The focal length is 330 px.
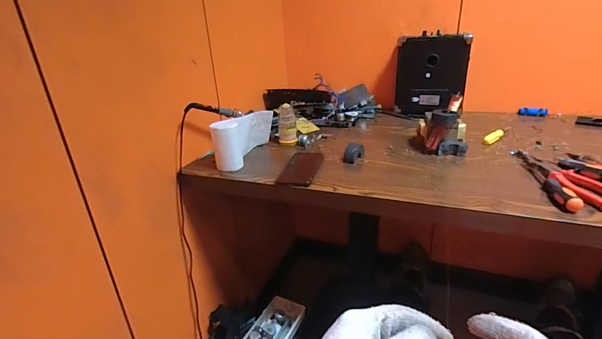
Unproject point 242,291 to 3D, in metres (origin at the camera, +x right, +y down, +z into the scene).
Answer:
(-0.196, 0.406, 1.103)

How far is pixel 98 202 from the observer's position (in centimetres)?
58.4

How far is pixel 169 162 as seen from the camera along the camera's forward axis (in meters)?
0.732

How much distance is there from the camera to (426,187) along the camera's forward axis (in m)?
0.637

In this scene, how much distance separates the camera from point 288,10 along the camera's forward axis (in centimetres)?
111.7

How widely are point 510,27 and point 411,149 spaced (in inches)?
21.92

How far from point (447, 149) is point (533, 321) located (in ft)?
2.258

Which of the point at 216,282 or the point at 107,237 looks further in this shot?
the point at 216,282

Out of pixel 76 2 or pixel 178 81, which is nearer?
pixel 76 2

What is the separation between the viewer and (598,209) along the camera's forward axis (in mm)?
527

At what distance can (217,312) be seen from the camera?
1018mm

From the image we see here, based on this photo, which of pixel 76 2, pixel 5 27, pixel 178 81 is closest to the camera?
pixel 5 27

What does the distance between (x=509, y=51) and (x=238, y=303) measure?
3.852ft

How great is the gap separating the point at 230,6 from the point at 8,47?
58.4cm

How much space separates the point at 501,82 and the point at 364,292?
2.656 feet

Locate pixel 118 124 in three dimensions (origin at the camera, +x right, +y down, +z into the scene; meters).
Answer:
(-0.322, -0.078, 0.582)

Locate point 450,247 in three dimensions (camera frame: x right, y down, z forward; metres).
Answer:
(0.575, 0.299, 1.273)

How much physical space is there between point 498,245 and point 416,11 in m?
0.870

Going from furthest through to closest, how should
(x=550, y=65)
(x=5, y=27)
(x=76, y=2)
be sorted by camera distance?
(x=550, y=65) > (x=76, y=2) > (x=5, y=27)

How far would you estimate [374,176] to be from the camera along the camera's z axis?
696 millimetres

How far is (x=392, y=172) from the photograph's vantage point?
707mm

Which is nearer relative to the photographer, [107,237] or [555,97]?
[107,237]

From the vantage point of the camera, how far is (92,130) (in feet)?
1.745
